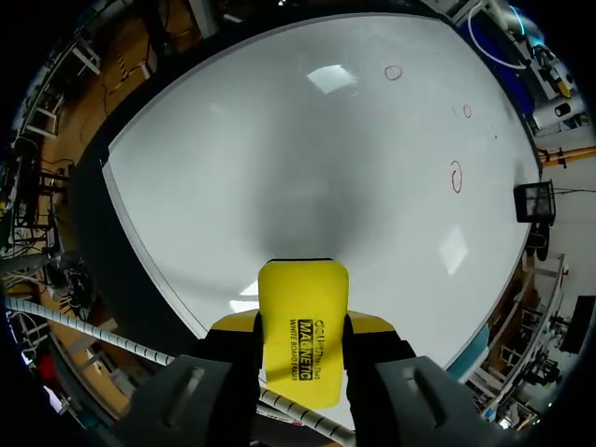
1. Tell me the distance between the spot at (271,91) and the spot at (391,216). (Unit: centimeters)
Best guess: 18.0 centimeters.
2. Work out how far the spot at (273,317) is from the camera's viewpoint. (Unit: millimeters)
Close to 93 millimeters.
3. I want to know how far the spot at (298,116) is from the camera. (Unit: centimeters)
Approximately 17.5 centimeters.
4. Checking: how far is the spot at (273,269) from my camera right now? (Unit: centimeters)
About 9.6 centimeters.
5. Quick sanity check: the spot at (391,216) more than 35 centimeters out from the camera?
no
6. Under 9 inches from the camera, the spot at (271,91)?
yes
